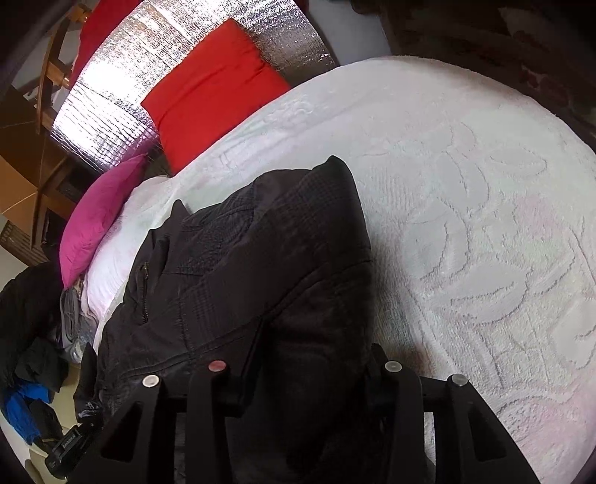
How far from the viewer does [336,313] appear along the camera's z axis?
93 millimetres

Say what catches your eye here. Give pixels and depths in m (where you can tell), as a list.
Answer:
- jacket [242,279]: 0.136 m
- silver foil panel [167,67]

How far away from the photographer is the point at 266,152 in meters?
0.254

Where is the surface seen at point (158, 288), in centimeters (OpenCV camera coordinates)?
(-16.2, 3.0, 22.2)

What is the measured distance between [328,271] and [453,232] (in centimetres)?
8.4

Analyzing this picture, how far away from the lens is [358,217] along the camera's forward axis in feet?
0.349

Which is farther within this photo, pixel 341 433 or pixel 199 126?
pixel 199 126

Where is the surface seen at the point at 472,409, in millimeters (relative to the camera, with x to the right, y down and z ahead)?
(56, 48, 47)

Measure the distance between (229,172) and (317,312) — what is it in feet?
0.831

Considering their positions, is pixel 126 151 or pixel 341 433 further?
pixel 126 151

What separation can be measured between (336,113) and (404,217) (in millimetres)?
177

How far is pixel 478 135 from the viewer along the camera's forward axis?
0.417 feet

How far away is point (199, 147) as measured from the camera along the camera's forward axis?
46.4cm

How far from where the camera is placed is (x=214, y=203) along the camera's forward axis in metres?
0.258

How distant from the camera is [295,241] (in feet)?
0.375

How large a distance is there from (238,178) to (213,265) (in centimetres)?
13.1

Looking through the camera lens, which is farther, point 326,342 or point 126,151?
point 126,151

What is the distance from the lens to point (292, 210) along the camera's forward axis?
0.123 m
